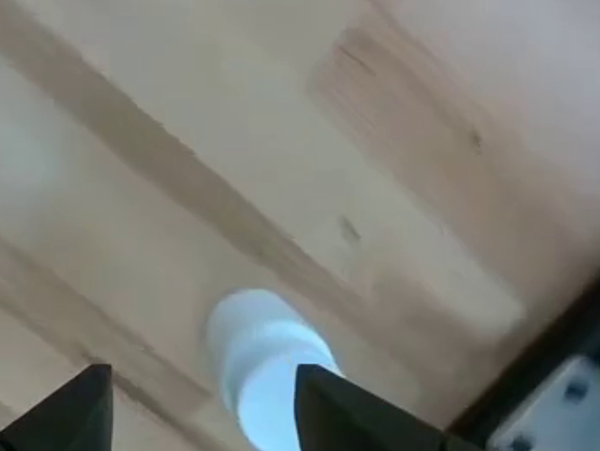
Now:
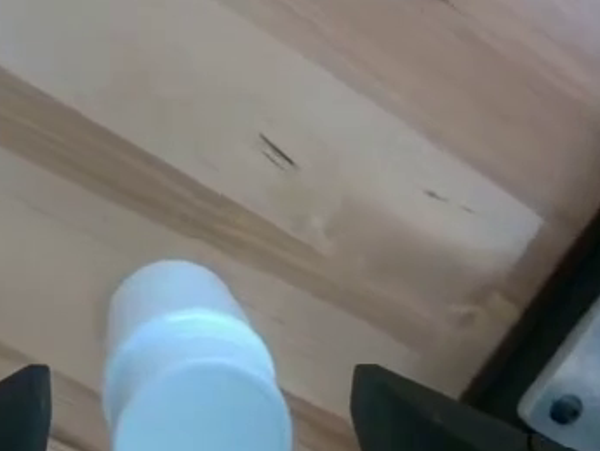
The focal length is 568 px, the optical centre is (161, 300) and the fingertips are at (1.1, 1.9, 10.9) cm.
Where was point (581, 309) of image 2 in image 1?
[544, 373]
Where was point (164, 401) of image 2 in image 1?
[264, 391]
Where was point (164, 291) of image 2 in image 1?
[260, 313]
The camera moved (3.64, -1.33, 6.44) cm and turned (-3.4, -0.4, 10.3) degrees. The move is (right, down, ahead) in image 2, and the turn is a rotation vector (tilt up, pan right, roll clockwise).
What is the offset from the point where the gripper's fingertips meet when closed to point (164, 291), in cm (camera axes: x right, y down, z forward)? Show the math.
Match in image 1: (260, 313)
Lens distortion: small
Corrected for the turn = (260, 313) rotated by (3.4, 0.4, -10.3) degrees = (262, 261)
Shift in x = 262 - 164 = 98 px
Pixels from centre = 262 - 161 = 101 px
Depth = (focal length × move right - pixels from centre × move ahead) / shift = (568 × 3.64 - 101 × 6.44) / 98 = (2067.52 - 650.44) / 98 = 1417.08 / 98 = 14.5 cm
Right of the camera = (x - centre x) × depth / focal length = (164 - 161) × 14.5 / 568 = 0.1 cm
Down from the camera = (y - centre y) × depth / focal length = (291 - 300) × 14.5 / 568 = -0.2 cm
Offset = (right, down, depth) - fingertips = (0.1, -0.2, 14.5) - (1.1, 1.9, 10.9) = (-1.0, -2.1, 3.6) cm
If I closed now, would that point be between the fingertips? no
